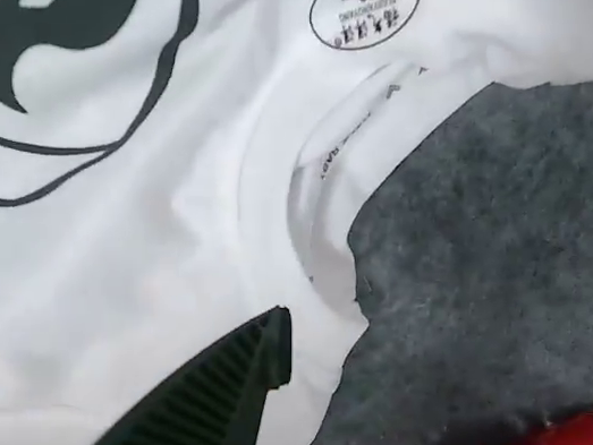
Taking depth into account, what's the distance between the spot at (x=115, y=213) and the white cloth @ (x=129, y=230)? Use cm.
About 0.7 cm.
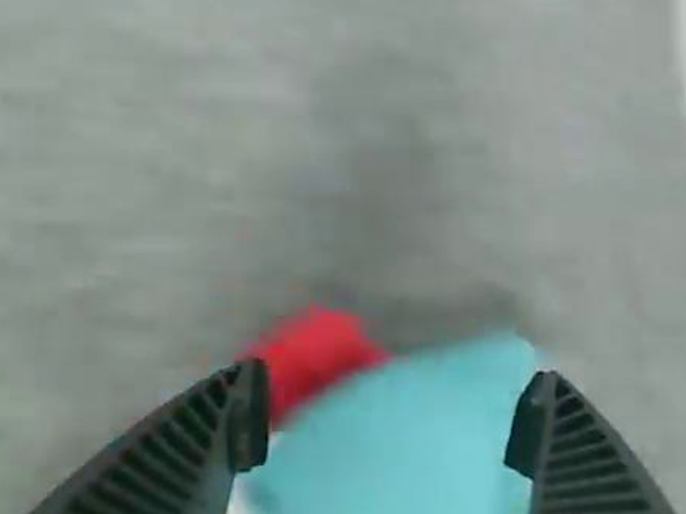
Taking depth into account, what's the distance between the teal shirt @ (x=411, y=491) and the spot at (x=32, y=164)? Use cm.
About 19.6 cm.
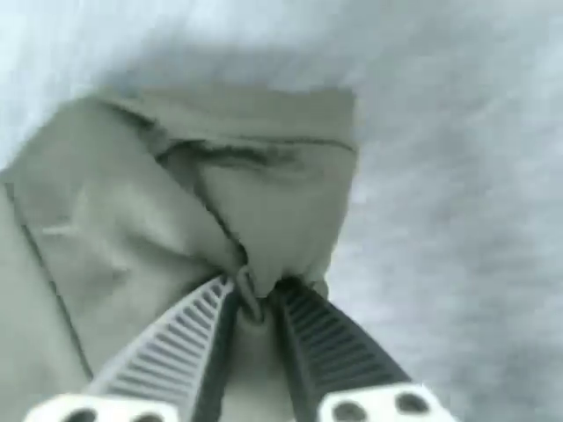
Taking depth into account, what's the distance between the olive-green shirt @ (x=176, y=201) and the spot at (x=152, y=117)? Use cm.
About 3.0 cm.
